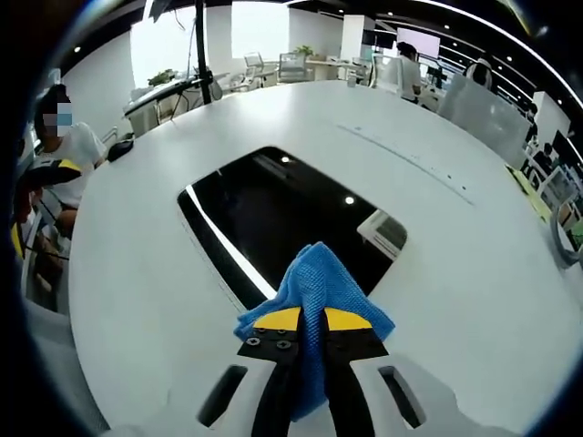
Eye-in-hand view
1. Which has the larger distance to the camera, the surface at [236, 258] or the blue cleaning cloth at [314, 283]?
the surface at [236, 258]
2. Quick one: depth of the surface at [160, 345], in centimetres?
~10.8 cm
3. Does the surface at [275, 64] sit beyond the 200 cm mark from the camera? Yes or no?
yes
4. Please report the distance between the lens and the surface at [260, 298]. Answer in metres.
~0.142 m
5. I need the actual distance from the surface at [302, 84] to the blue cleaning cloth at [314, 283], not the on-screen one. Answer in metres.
~0.860 m
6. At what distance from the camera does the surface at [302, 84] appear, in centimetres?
~68.8 cm
